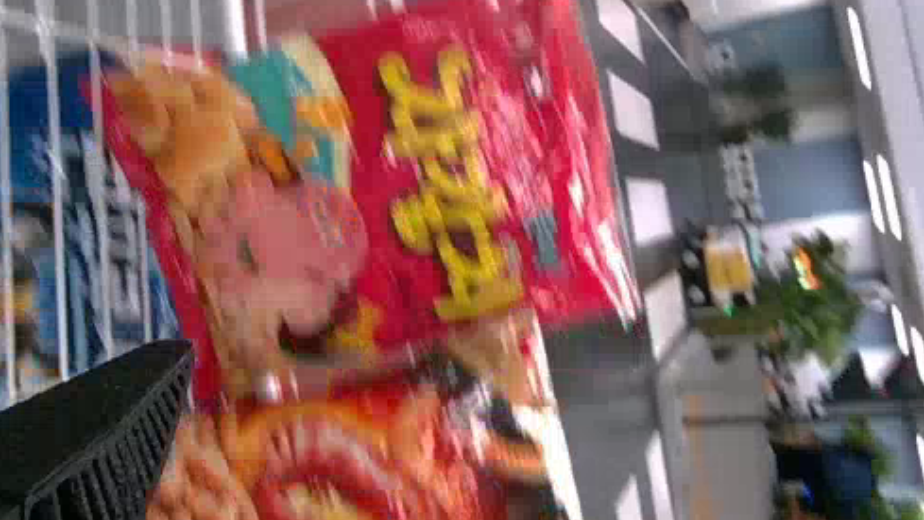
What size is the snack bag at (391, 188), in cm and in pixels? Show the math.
Actual span ~ 23.3 cm
Endpoints: (159, 249), (607, 132)
Span in pixels = sqrt((607 - 159)**2 + (249 - 132)**2) = 463 px
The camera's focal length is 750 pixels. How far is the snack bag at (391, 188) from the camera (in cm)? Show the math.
Depth = focal length * actual span / span in pixels = 750 * 23.3 / 463 = 37.7 cm
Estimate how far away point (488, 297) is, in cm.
35.6
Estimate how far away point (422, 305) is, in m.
0.356
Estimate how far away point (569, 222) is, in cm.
36.6
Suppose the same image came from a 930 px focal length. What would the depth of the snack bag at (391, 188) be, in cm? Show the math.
Depth = focal length * actual span / span in pixels = 930 * 23.3 / 463 = 46.8 cm
